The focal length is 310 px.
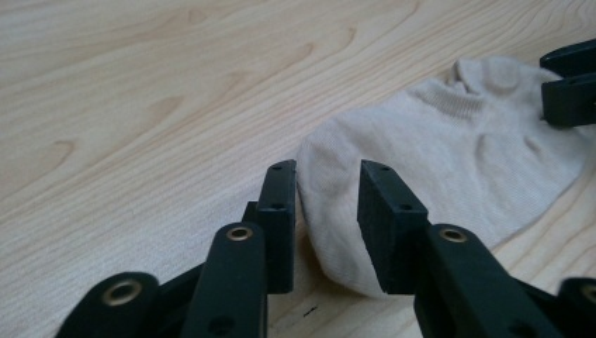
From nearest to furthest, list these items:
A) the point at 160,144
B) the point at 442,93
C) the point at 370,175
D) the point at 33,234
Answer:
1. the point at 370,175
2. the point at 33,234
3. the point at 160,144
4. the point at 442,93

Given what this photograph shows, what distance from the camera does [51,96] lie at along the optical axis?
0.478ft

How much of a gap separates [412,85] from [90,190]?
0.546ft

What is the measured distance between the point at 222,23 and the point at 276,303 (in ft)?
0.53

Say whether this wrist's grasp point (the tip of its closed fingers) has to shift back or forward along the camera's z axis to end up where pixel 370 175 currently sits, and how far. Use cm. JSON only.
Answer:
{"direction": "back", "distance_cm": 2.4}

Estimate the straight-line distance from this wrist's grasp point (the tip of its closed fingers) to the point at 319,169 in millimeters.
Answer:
9

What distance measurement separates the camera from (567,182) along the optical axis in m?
0.14

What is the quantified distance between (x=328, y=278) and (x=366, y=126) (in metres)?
0.06

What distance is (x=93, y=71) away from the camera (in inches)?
6.17

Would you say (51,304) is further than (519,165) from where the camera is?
No

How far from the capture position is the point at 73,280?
105 mm

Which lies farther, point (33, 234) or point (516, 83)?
point (516, 83)

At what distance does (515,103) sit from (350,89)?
0.285 ft

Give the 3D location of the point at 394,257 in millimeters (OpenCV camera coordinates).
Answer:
(23, 21, 73)

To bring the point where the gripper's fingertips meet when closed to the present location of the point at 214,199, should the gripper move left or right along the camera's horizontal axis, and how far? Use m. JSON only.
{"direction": "left", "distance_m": 0.044}

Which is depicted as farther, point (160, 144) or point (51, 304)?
point (160, 144)

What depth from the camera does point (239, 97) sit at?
156 millimetres

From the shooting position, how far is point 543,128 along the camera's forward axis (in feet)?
0.51

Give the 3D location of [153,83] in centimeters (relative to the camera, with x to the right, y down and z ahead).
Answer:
(-7.4, -4.4, 15.6)

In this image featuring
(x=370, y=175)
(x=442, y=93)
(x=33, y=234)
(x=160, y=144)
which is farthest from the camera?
(x=442, y=93)

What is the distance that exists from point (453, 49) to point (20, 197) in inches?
9.37

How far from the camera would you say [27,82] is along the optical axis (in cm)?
14.9

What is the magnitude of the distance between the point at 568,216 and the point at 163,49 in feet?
0.72

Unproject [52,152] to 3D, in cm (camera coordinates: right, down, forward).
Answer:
(-10.6, -0.7, 13.0)

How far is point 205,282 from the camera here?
0.06 metres

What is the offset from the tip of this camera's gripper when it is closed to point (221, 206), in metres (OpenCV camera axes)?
(-0.041, 0.008, 0.011)

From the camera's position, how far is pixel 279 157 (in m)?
0.14
